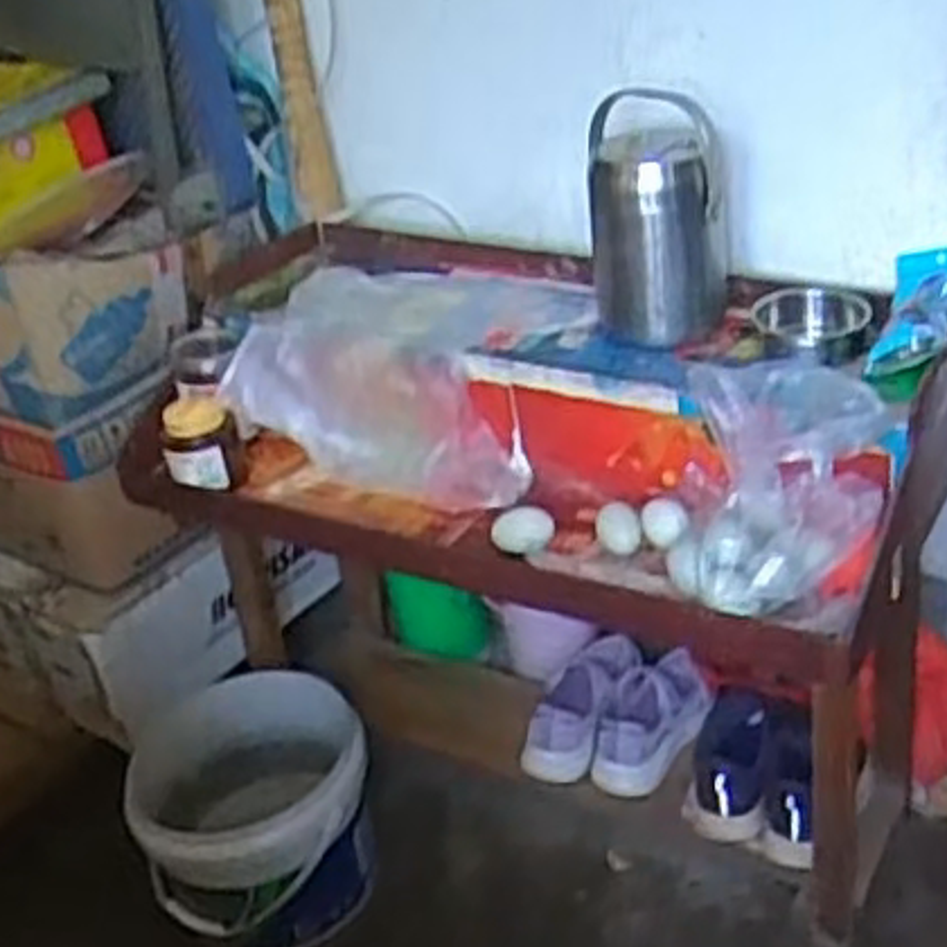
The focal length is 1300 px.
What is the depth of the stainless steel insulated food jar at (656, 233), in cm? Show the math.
Edges: (651, 86), (661, 349)
Physical span ≈ 27.9 cm
Span in pixels = √((661 - 651)² + (349 - 86)²) = 263 px
Distance from the camera = focal length · physical span / span in pixels = 1300 · 27.9 / 263 = 137.9 cm
